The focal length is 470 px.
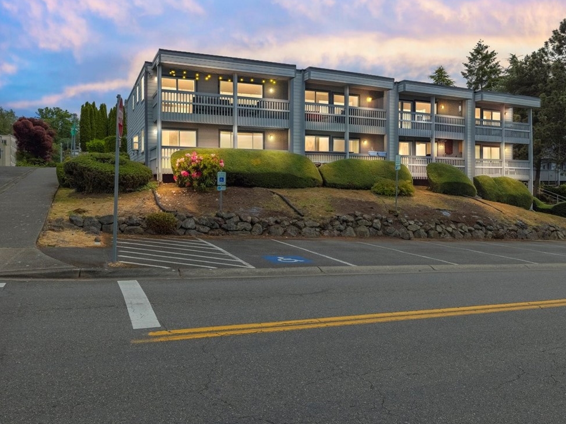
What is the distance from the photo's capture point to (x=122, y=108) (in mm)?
9929

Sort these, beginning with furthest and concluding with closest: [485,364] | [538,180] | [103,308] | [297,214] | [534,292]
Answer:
[538,180], [297,214], [534,292], [103,308], [485,364]

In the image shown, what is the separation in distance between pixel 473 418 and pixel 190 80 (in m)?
25.6

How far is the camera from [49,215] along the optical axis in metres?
15.5

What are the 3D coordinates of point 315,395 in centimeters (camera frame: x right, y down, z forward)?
(29, 156, 410)

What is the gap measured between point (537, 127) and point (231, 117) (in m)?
27.6

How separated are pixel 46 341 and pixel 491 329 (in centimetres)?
538

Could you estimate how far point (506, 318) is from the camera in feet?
21.9

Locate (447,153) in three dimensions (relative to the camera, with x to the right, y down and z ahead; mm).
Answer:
(12560, -4469, 34677)

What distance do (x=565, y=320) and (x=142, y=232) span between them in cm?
1279

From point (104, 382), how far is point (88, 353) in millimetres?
831

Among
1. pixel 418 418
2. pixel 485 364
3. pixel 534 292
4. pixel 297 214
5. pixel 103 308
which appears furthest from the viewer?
pixel 297 214

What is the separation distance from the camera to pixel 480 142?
35.1 metres

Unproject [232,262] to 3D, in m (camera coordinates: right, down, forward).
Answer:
(-1.18, 1.18, 11.40)

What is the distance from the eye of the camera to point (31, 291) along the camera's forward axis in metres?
7.90

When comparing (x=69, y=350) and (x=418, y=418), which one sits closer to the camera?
(x=418, y=418)

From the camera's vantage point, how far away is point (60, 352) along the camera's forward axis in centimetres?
508

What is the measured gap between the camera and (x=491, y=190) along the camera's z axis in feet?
94.4

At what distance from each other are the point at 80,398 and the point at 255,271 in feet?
20.8

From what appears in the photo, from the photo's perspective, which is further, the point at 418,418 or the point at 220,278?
the point at 220,278

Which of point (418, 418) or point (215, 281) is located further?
point (215, 281)

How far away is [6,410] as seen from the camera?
3.84 meters

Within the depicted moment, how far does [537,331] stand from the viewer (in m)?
6.08
